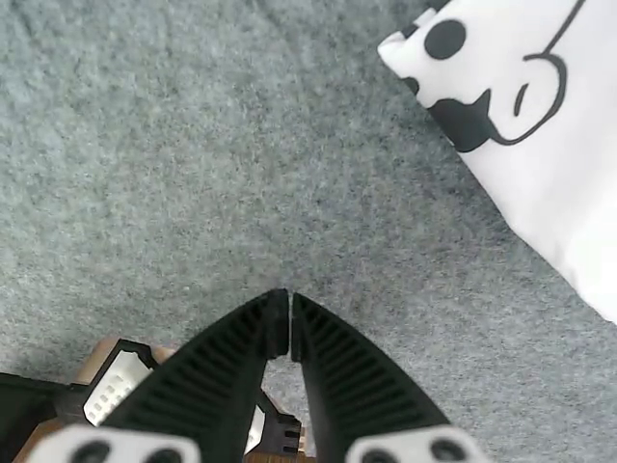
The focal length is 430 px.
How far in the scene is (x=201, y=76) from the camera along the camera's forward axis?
17.1 cm

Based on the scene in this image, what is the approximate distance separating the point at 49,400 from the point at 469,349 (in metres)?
0.269

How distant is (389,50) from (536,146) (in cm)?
5.7

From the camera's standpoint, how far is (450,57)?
0.400 ft

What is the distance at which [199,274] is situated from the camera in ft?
0.731

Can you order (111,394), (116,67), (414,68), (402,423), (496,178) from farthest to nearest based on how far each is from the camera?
(111,394) → (116,67) → (496,178) → (414,68) → (402,423)

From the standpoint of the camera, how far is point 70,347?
262 millimetres

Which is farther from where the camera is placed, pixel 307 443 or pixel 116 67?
pixel 307 443

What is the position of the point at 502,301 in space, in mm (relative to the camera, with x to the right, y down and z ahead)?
(91, 34, 214)

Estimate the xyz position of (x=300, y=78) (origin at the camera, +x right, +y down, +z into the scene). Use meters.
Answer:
(-0.007, -0.059, 0.168)

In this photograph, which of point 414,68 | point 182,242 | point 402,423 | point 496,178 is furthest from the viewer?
point 182,242

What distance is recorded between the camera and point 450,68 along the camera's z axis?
4.89 inches

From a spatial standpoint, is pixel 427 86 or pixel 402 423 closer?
pixel 402 423

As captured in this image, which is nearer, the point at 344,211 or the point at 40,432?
the point at 344,211

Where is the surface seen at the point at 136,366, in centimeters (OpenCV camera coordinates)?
(-10.5, 7.7, 25.3)

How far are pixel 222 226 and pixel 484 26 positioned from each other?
0.137m

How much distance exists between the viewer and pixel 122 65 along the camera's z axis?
0.171 metres

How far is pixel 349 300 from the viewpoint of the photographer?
0.223m

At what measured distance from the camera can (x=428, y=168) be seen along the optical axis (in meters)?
0.182

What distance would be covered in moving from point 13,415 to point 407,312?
0.819ft

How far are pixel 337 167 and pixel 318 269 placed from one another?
0.055 m

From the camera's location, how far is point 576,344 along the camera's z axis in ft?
0.738
